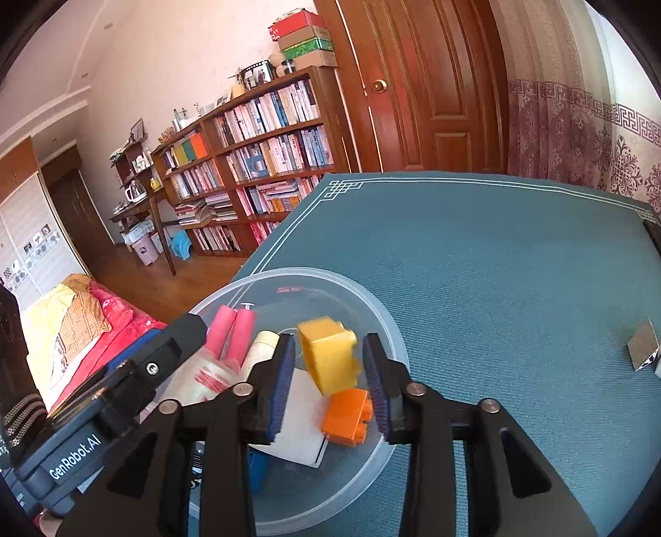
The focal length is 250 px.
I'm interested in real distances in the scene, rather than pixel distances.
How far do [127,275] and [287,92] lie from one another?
9.193ft

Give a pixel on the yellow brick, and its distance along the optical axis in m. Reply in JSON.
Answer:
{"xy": [330, 355], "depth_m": 0.112}

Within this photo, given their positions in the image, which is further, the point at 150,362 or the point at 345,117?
the point at 345,117

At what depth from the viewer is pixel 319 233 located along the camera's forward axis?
34.6cm

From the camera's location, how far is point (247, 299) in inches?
9.60

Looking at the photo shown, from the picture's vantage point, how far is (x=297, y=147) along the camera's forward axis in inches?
46.71

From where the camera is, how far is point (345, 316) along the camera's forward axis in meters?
0.20

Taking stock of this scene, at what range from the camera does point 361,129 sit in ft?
3.69

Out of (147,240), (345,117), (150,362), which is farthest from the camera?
(147,240)

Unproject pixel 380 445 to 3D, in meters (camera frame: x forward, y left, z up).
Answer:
(0.107, -0.028, -0.086)

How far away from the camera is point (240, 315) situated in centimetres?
18.3

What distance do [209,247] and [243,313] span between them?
6.963 ft

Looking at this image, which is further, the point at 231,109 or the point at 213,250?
the point at 213,250

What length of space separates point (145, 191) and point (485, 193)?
2.49 meters

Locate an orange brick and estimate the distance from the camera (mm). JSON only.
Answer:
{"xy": [347, 417], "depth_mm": 124}

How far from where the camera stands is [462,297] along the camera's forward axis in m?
0.20

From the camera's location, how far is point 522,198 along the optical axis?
28.4 centimetres

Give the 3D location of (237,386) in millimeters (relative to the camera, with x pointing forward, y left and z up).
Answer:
(79, 31, -38)

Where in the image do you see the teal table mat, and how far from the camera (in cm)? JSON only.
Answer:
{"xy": [495, 247], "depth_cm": 23.2}

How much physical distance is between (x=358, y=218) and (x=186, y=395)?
303 millimetres
